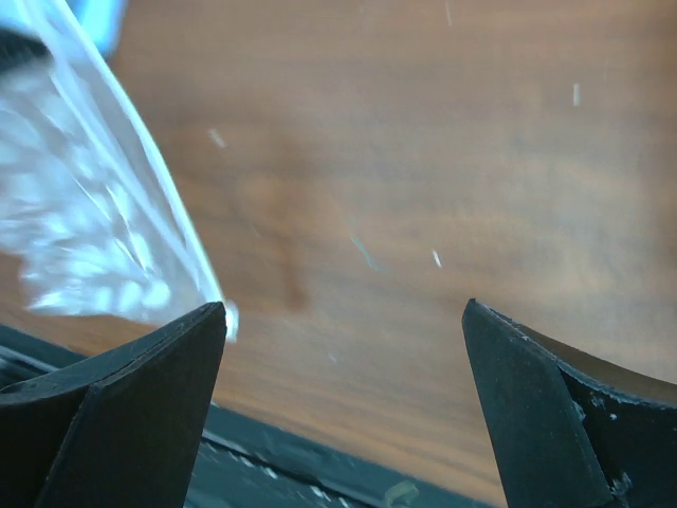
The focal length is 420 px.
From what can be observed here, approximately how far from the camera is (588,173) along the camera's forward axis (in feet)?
0.884

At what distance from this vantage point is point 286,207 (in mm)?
341

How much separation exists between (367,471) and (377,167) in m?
0.235

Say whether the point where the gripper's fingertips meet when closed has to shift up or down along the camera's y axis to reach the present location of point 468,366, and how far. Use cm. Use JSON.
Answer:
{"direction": "down", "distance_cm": 5.7}

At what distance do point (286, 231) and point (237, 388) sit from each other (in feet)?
0.468

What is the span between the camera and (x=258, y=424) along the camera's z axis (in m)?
0.352

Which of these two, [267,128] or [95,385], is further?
[267,128]

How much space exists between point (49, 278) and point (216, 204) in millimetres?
214

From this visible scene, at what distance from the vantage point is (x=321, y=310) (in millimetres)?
332

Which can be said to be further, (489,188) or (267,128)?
(267,128)

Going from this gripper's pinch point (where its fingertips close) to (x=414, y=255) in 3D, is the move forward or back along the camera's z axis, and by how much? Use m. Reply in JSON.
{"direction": "forward", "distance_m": 0.158}

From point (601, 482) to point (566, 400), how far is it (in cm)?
1.5

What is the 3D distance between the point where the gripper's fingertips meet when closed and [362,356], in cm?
18.1

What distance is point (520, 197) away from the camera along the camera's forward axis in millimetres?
283

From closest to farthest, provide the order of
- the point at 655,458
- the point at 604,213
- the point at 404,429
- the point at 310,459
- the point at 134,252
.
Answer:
1. the point at 655,458
2. the point at 604,213
3. the point at 404,429
4. the point at 310,459
5. the point at 134,252

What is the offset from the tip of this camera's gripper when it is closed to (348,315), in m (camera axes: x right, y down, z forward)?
(0.003, 0.025, 0.175)

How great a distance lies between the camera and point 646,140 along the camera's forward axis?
0.848 feet

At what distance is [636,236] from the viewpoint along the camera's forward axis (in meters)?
0.261

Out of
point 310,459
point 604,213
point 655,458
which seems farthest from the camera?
point 310,459

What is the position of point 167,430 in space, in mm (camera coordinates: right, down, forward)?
(-45, 42, 103)

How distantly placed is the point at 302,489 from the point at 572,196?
0.302 meters

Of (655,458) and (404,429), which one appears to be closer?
(655,458)

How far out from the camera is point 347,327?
0.325 meters

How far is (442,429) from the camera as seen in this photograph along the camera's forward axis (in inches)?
11.86

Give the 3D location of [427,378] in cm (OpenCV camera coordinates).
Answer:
(5.9, 8.6, 30.5)

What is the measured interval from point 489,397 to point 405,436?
0.208 m

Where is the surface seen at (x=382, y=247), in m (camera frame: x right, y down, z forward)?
(0.027, -0.010, 0.315)
